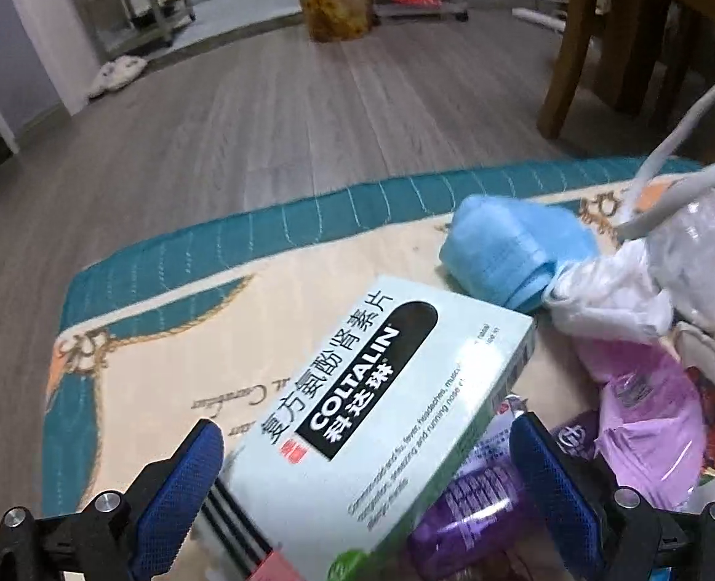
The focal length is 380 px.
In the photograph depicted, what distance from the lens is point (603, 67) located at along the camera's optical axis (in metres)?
0.625

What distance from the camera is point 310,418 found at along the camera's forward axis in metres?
0.120

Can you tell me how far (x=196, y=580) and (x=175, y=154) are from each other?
0.797 metres

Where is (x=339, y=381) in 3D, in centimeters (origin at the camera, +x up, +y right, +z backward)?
(-3.1, -0.6, -12.6)

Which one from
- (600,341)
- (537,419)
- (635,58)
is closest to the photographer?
(537,419)

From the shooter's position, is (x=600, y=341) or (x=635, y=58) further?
(x=635, y=58)

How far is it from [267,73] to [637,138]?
920 mm

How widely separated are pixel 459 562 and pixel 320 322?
0.117 meters

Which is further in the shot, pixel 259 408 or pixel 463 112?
pixel 463 112

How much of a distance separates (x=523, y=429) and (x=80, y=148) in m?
1.302

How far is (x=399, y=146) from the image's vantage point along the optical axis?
0.616 metres

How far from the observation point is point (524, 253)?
143mm

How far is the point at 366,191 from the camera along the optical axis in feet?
0.692

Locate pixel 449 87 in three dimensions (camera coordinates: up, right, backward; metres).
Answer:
(0.450, 0.197, -0.729)

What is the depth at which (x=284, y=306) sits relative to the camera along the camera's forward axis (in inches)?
7.02

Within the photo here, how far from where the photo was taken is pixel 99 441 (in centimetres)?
14.8

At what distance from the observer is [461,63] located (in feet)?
2.639

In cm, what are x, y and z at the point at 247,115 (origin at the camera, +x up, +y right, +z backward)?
(39.2, -24.5, -75.6)

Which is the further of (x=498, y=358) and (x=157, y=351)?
(x=157, y=351)

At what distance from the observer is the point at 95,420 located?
155 millimetres

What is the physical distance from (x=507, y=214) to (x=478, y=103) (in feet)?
2.158

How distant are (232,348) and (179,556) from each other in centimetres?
10.0

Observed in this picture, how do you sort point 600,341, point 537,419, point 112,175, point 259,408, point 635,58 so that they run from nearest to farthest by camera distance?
1. point 537,419
2. point 600,341
3. point 259,408
4. point 635,58
5. point 112,175
